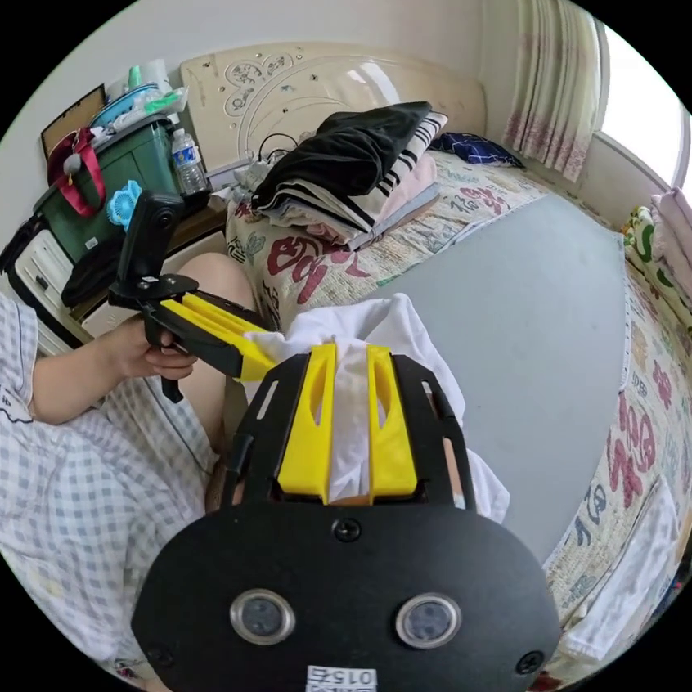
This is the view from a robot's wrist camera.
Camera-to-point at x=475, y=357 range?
13.9 inches.
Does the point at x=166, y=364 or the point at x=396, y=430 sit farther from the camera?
The point at x=166, y=364.
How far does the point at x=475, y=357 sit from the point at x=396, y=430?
13.5 inches.
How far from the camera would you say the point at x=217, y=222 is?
25.3 inches.
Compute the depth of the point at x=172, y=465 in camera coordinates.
11.5 inches.
